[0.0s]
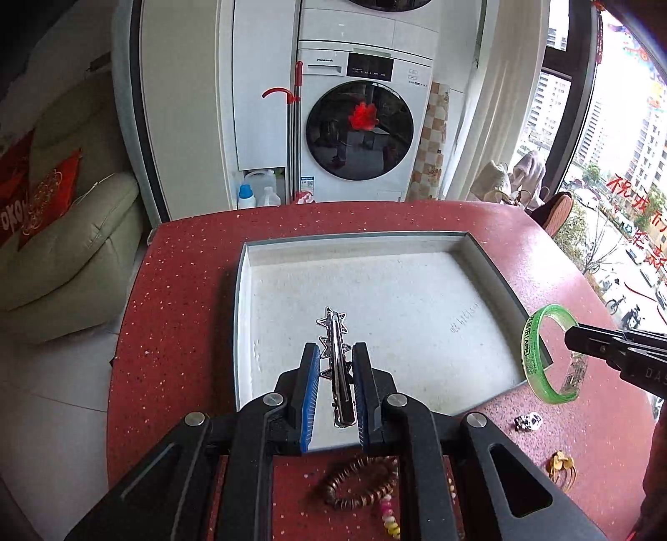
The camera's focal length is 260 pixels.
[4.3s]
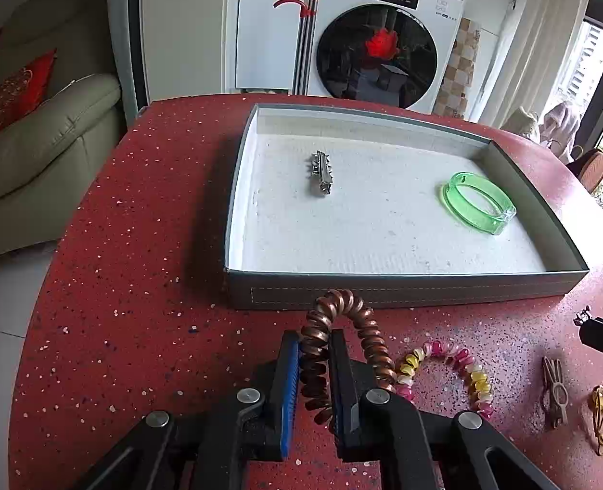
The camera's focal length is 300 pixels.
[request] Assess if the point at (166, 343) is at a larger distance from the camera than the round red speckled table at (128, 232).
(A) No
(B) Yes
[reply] (A) No
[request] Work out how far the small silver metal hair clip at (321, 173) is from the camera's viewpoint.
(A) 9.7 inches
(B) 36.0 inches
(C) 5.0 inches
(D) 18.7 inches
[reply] (A) 9.7 inches
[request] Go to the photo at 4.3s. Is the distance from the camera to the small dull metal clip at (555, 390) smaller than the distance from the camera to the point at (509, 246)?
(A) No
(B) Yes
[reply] (B) Yes
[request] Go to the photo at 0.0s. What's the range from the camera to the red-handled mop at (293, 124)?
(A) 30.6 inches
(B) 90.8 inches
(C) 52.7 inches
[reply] (A) 30.6 inches
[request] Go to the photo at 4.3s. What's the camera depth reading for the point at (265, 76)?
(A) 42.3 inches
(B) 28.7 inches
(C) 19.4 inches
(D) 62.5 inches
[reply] (A) 42.3 inches
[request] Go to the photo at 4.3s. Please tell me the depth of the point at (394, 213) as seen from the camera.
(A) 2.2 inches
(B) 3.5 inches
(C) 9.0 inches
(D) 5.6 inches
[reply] (C) 9.0 inches
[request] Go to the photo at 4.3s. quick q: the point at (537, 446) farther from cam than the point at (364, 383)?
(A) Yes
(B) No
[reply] (A) Yes
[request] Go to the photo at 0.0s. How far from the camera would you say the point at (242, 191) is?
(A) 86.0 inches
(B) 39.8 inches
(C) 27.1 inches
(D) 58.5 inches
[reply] (B) 39.8 inches
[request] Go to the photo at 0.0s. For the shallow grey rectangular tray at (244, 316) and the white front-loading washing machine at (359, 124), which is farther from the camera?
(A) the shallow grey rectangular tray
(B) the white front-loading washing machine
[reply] (B) the white front-loading washing machine
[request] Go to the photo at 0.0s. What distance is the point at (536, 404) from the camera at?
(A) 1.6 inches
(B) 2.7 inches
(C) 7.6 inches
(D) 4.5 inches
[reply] (C) 7.6 inches
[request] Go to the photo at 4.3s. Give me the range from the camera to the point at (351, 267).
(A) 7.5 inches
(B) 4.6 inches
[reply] (A) 7.5 inches
